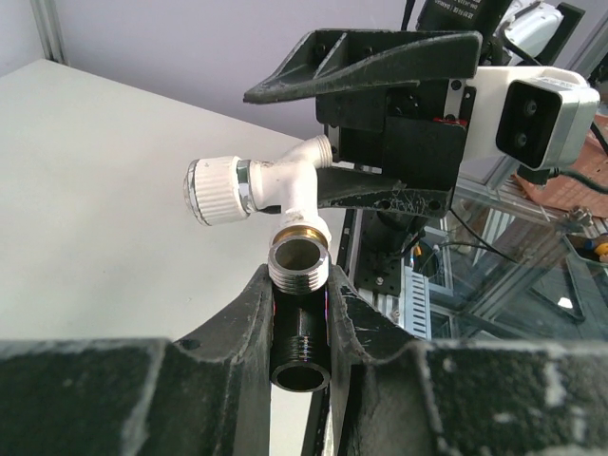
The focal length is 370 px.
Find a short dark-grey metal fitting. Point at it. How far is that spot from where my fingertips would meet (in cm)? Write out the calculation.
Where the fingertips would meet: at (301, 275), depth ≈ 14.9 cm
Short dark-grey metal fitting: at (299, 332), depth ≈ 12.1 cm
Ahead = object depth − fingertip depth = 12.1 − 14.9 = -2.8 cm
Right of the fingertips ≈ 0.0 cm
Down from the fingertips ≈ 1.6 cm
Distance = √(ahead² + right² + down²) = √((-2.8)² + 0.0² + 1.6²) = 3.2 cm
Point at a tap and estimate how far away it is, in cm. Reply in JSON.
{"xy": [283, 185], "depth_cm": 19.1}
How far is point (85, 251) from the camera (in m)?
0.480
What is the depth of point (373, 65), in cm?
19.1
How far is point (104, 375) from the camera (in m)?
0.032
